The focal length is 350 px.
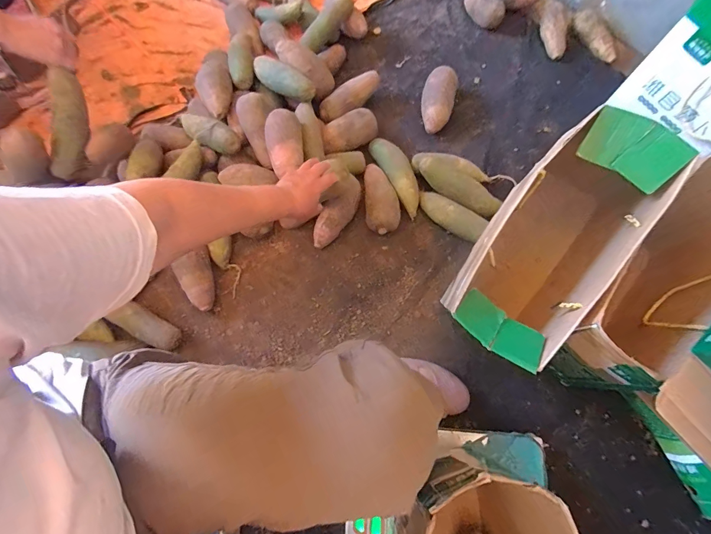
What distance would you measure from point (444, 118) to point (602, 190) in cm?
35.8

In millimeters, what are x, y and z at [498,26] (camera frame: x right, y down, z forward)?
(369, -621, 914)

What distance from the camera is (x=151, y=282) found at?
76.0 centimetres

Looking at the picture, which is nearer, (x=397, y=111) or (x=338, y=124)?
(x=338, y=124)

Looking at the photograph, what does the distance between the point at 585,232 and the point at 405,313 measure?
39.8 cm

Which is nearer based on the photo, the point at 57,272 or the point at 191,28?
the point at 57,272

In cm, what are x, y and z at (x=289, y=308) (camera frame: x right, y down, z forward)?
(-13.9, 8.7, 75.0)

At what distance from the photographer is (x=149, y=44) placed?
0.919m

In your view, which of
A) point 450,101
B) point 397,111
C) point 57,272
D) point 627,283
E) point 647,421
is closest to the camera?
point 57,272

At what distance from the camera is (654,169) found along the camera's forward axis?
0.467 meters

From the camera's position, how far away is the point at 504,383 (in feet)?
2.245

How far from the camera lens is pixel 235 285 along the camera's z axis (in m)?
0.754

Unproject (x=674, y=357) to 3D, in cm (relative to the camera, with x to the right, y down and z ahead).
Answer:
(44.0, 12.5, 49.0)

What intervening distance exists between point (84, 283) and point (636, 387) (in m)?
0.668

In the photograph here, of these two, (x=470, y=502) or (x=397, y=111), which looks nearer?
(x=470, y=502)

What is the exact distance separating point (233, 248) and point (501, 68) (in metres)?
0.802

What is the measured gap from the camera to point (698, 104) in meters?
0.655

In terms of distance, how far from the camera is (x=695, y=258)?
2.091ft

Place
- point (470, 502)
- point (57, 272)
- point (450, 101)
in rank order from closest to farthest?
1. point (57, 272)
2. point (470, 502)
3. point (450, 101)

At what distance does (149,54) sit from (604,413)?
4.317ft

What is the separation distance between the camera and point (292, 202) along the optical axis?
505 millimetres

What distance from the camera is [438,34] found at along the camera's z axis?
0.944 metres

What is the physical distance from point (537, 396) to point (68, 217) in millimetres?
754
